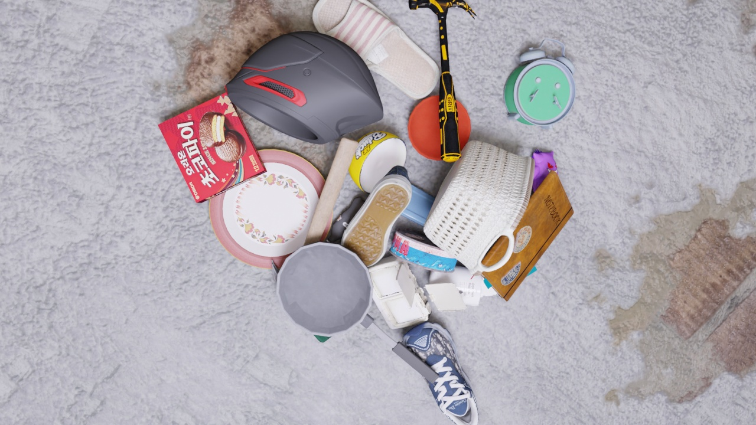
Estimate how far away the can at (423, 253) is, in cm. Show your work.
Edge pixels: (392, 240), (457, 262)
Real size ≈ 12.9 cm
Apparent size = √((457 - 392)² + (262 - 240)²) = 69 px
Focal length ≈ 540 px
Distance from the camera = focal length · real size / apparent size = 540 · 12.9 / 69 = 101.0 cm
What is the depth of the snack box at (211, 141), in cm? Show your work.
Edge pixels: (190, 108), (229, 188)
Real size ≈ 15.9 cm
Apparent size = √((229 - 190)² + (188 - 108)²) = 89 px
Distance from the camera = focal length · real size / apparent size = 540 · 15.9 / 89 = 96.5 cm
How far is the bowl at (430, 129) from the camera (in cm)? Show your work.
Edge pixels: (438, 95), (438, 160)
Real size ≈ 12.5 cm
Apparent size = 160 - 95 = 65 px
Distance from the camera = focal length · real size / apparent size = 540 · 12.5 / 65 = 103.8 cm
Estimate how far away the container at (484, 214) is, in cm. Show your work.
Edge pixels: (502, 148), (463, 265)
Real size ≈ 22.0 cm
Apparent size = √((502 - 463)² + (265 - 148)²) = 123 px
Distance from the camera = focal length · real size / apparent size = 540 · 22.0 / 123 = 96.6 cm
